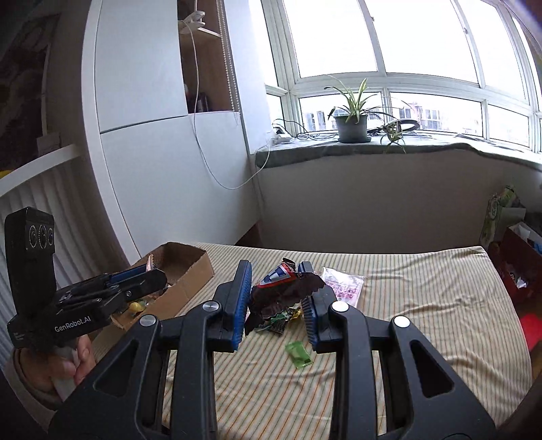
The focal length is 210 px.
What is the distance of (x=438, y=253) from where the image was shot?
1.131 feet

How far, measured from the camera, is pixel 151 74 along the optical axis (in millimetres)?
406

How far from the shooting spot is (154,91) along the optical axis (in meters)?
0.430

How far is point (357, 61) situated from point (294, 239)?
130.9 centimetres

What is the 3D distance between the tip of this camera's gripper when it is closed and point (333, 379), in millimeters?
201

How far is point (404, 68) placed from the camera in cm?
97.9

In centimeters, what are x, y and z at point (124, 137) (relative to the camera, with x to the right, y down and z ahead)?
(-35.0, -18.2, 37.9)

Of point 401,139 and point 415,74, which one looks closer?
point 401,139

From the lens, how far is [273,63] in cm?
125.8

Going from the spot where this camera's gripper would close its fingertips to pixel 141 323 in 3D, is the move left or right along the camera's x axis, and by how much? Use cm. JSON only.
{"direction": "left", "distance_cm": 5.2}

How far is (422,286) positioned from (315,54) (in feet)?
5.165

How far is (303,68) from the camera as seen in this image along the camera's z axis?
1.261 m

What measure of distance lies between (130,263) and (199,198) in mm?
307

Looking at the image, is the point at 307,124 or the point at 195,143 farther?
the point at 307,124

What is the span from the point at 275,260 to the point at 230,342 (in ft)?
1.342

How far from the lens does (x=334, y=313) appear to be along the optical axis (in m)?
0.074

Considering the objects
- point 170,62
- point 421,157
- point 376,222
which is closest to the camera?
point 170,62

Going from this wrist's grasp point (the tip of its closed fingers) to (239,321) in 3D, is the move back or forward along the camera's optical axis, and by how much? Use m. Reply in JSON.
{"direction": "back", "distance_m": 0.056}

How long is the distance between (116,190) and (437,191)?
1.017m

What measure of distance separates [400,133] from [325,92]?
922 mm

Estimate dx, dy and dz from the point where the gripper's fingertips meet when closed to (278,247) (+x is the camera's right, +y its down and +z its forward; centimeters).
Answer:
(2.9, 13.2, 91.2)

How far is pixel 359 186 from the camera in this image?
0.744 m

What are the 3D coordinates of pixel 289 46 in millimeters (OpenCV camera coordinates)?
(125, -1244, 1180)

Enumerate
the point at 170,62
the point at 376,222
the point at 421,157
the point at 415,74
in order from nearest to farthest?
the point at 170,62, the point at 421,157, the point at 376,222, the point at 415,74

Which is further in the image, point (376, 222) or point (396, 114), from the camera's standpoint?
point (396, 114)

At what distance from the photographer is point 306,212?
0.884 meters

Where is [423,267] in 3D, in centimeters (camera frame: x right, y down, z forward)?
(30.8, 10.8, 33.3)
